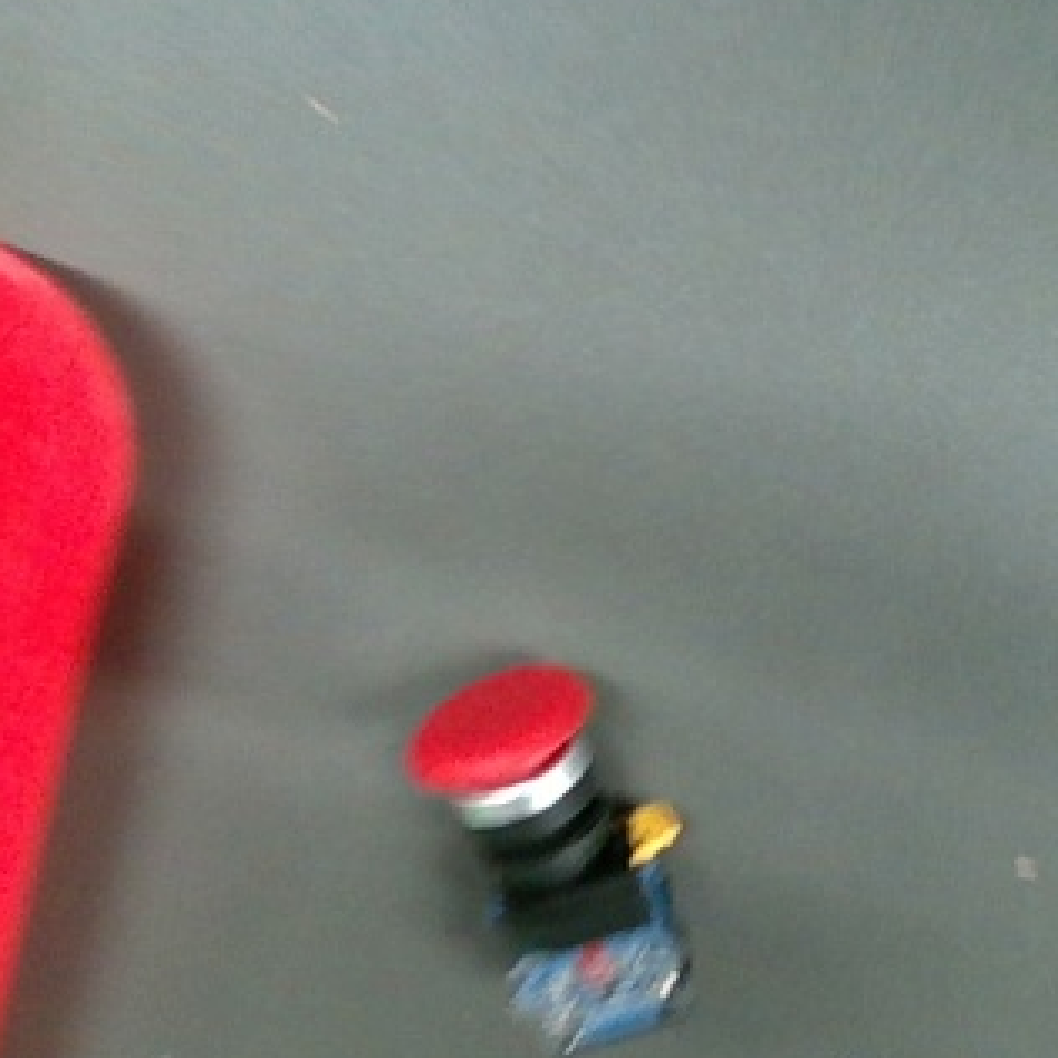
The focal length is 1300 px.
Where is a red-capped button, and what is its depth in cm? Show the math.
Pixel: (503, 728)
Edges: (408, 761), (592, 700)
Size in pixels = √((592 − 408)² + (761 − 700)²) = 194 px
Real size ≈ 4.0 cm
Distance = focal length × real size / size in pixels = 1300 × 4.0 / 194 = 26.8 cm
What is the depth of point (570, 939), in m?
0.28
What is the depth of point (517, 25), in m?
0.24
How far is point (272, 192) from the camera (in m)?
0.25
